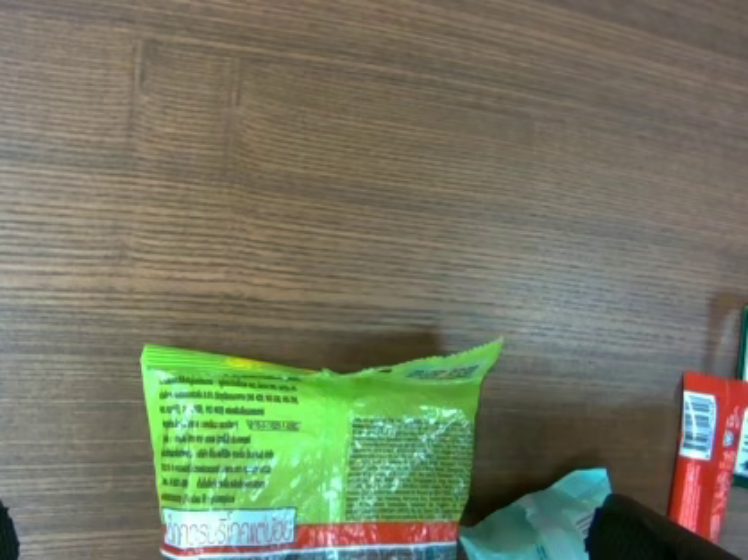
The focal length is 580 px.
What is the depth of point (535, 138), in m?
0.262
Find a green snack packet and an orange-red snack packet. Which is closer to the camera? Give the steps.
Green snack packet: at (314, 458), depth: about 20.7 cm
Orange-red snack packet: at (716, 396), depth: about 29.1 cm
Comparison: 20.7 < 29.1
Closer to the camera: green snack packet
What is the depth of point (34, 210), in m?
0.204
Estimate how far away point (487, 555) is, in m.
0.236
